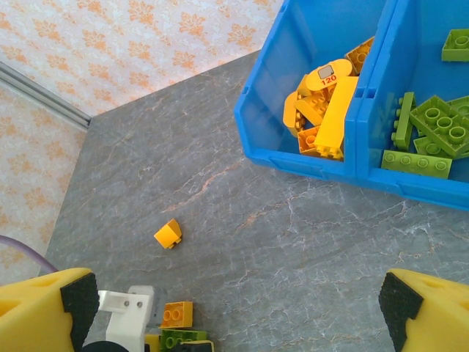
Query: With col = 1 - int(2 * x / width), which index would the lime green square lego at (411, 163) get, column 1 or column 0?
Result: column 0
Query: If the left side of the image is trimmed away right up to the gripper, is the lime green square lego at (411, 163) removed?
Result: no
